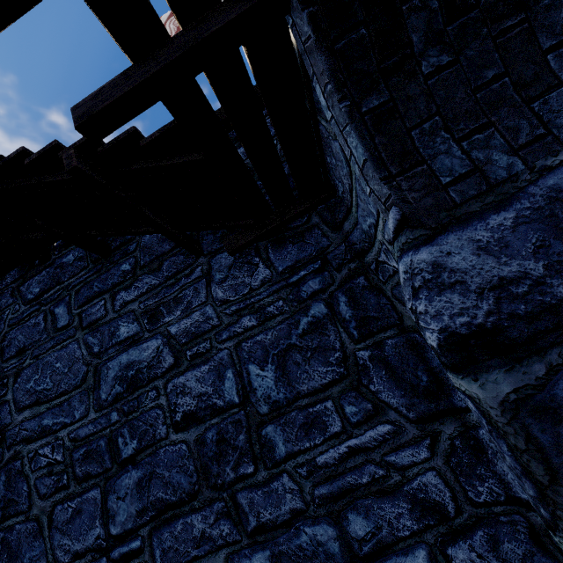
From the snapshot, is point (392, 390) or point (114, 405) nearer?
point (392, 390)

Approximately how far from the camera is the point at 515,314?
1127 millimetres

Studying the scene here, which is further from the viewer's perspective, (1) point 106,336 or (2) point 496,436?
(1) point 106,336

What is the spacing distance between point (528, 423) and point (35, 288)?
564 centimetres

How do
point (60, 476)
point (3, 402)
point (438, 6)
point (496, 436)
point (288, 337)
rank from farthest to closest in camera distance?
point (3, 402)
point (60, 476)
point (288, 337)
point (438, 6)
point (496, 436)

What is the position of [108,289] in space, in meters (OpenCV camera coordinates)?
(-2.36, 0.11, 3.85)

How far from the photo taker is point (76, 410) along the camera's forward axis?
11.3 feet

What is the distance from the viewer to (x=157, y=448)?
3049mm

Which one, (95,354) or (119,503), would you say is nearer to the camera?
(119,503)

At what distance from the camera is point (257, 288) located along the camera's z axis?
3.25 m

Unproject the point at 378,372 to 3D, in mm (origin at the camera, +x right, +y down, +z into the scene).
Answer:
(921, 863, 2668)

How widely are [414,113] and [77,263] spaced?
4616 mm

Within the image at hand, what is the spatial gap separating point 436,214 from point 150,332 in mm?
3321

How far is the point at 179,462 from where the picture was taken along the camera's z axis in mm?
2945

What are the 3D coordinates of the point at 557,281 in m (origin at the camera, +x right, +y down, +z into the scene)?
(1.10, 0.00, 1.12)

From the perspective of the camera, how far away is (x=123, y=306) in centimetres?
370

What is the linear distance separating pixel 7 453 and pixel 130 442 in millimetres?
1864

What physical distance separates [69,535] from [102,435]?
1017mm

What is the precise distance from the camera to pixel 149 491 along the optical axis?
2.95 meters

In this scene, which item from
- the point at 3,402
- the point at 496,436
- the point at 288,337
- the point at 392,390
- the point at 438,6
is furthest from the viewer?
the point at 3,402

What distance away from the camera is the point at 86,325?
3779mm

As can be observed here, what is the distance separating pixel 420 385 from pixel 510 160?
1.91 meters

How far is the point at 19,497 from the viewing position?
11.0 feet
